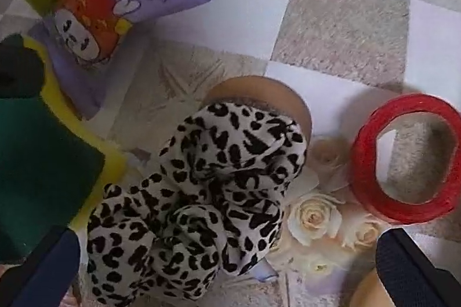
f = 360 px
Prompt: Which direction, left or right, in the image should the leopard-print scrunchie be carried to place it onto the red tape roll?
(A) right
(B) left
Response: A

Prompt: If the red tape roll were pushed to the right in the image, would it end up nearer the photo's centre?
(A) no
(B) yes
Response: A

Prompt: Scanning the photo bottom row first and moving up, which gets encountered later, the leopard-print scrunchie or the red tape roll?
(A) the leopard-print scrunchie
(B) the red tape roll
Response: B

